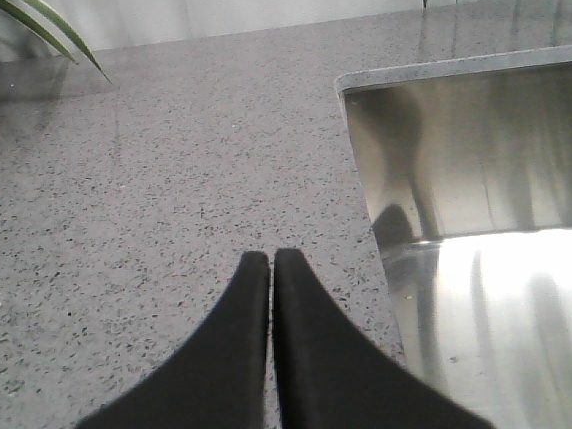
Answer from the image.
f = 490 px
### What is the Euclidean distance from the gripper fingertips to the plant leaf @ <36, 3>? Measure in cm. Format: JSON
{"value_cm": 39.4}

